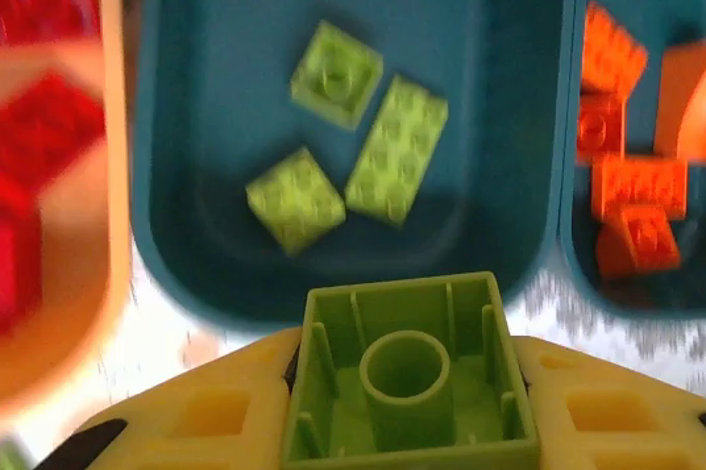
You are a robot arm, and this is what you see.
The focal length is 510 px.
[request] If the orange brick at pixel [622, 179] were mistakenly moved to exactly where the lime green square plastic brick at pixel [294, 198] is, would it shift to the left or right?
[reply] Left.
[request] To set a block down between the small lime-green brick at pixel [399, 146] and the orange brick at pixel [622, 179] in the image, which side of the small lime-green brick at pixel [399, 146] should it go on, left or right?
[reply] Right.
